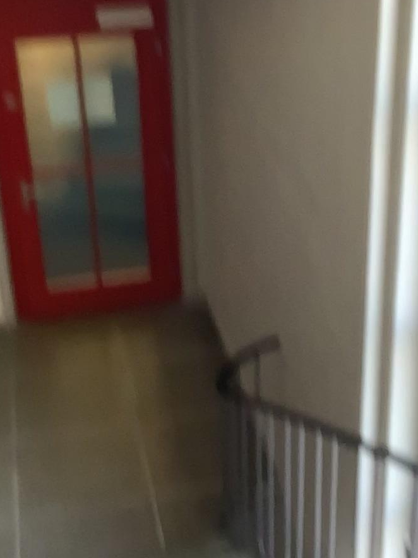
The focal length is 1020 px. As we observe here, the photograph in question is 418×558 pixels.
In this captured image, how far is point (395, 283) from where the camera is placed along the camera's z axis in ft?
11.8

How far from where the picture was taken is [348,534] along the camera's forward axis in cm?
361

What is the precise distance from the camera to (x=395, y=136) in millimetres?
3391

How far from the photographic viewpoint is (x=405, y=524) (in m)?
3.06

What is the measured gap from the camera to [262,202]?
16.1 ft

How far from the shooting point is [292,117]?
4.32 metres
